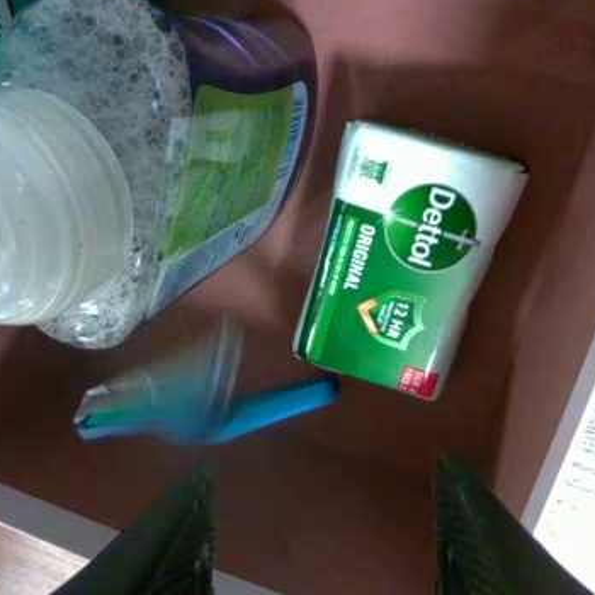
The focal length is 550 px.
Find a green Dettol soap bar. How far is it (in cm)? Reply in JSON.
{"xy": [425, 194], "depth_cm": 16.8}
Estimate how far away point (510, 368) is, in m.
0.206
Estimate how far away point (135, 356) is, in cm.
25.7
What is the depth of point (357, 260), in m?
0.181
